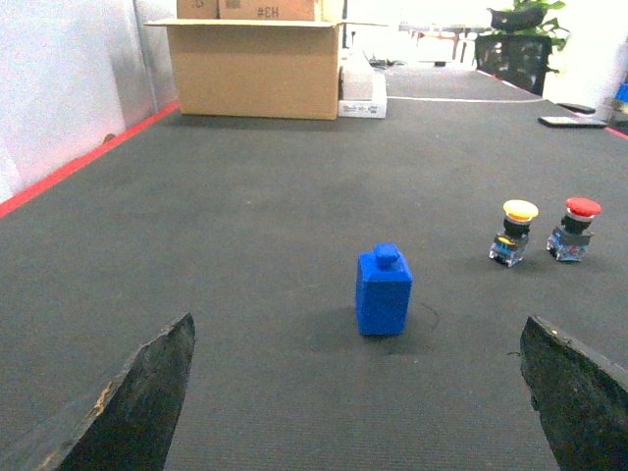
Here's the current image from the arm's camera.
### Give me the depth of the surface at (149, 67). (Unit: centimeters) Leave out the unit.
115.0

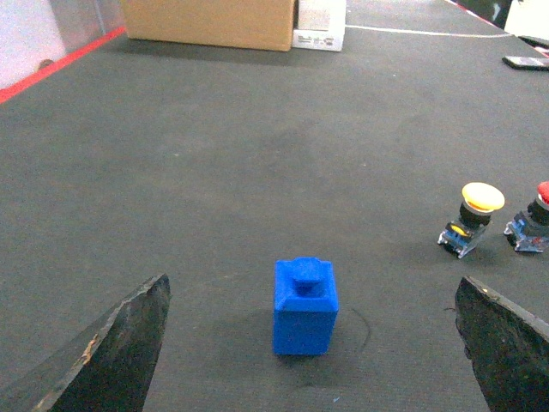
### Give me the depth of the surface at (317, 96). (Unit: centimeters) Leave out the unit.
73.0

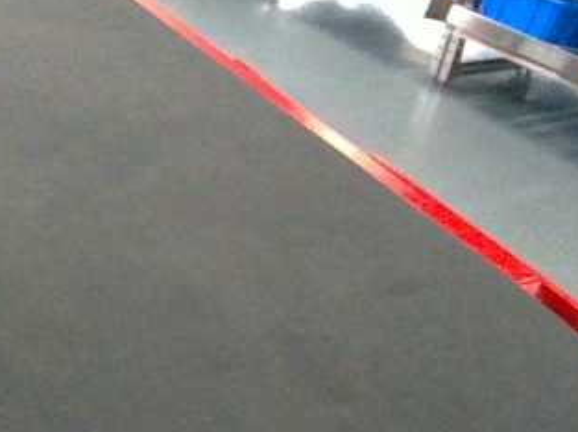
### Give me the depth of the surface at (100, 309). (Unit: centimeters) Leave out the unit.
49.2

